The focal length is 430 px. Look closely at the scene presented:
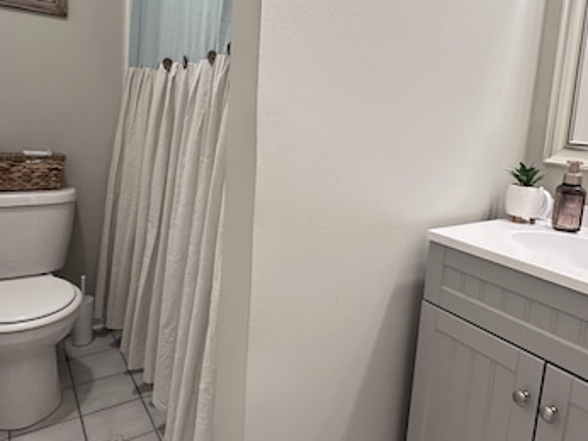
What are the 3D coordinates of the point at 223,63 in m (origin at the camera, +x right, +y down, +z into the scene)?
(-0.20, -0.46, 1.21)

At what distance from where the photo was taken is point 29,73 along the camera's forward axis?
1939 millimetres

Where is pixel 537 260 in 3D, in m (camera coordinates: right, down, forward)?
(0.51, 0.08, 0.86)

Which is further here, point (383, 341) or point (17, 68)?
point (17, 68)

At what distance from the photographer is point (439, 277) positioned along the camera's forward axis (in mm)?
1043

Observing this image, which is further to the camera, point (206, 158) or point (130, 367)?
point (130, 367)

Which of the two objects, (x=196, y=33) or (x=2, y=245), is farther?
(x=2, y=245)

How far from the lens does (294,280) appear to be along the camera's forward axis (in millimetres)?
933

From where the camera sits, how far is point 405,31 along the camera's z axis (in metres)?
0.93

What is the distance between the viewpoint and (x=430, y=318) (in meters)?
1.07

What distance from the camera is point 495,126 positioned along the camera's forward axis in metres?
1.22

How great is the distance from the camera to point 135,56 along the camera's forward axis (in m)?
1.96

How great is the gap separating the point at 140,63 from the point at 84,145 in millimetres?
509

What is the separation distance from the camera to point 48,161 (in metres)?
1.88

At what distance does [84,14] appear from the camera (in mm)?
1981

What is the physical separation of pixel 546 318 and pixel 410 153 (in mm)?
466

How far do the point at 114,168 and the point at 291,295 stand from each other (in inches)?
58.6

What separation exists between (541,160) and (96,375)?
1951 mm

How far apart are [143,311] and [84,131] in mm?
924

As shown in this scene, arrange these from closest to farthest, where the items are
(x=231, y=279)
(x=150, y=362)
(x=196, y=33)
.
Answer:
(x=231, y=279) < (x=196, y=33) < (x=150, y=362)

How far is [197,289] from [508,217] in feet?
3.08

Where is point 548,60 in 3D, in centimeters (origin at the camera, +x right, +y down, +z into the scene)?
(82, -52, 126)

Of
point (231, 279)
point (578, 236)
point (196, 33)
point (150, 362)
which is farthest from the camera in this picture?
point (150, 362)
